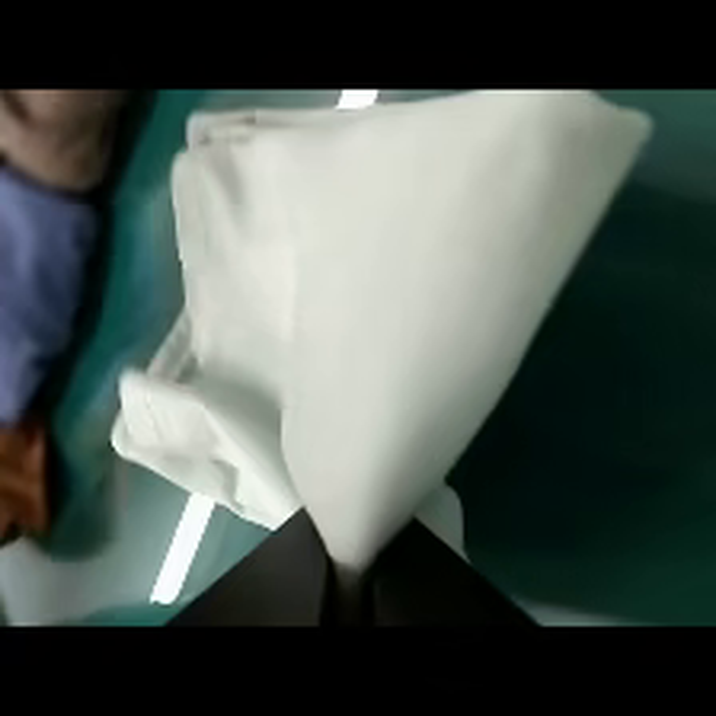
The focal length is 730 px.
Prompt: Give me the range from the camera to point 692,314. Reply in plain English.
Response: The z-distance from the camera to point 692,314 is 22.7 centimetres.

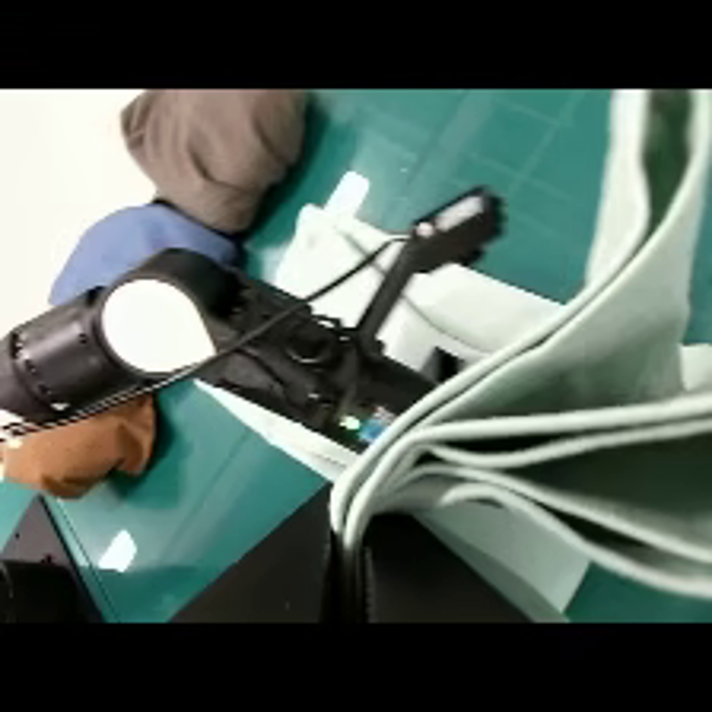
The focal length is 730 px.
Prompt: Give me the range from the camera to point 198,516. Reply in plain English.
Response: The z-distance from the camera to point 198,516 is 67.3 centimetres.

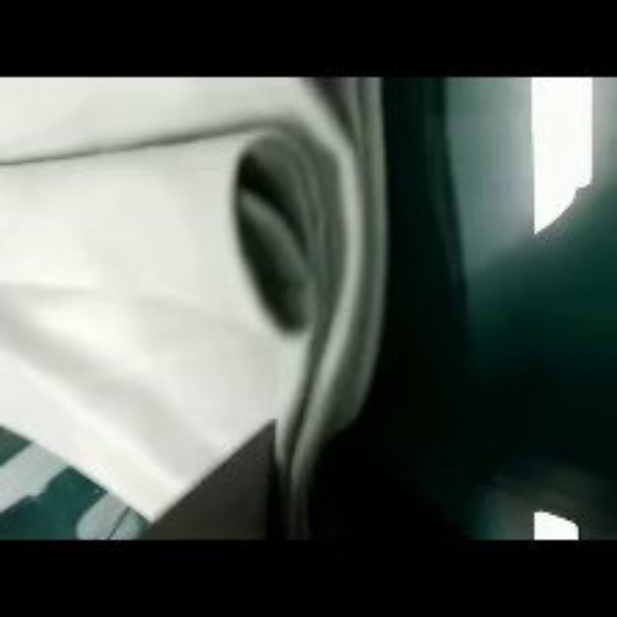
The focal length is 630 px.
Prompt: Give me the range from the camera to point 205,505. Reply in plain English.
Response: The z-distance from the camera to point 205,505 is 11.4 centimetres.

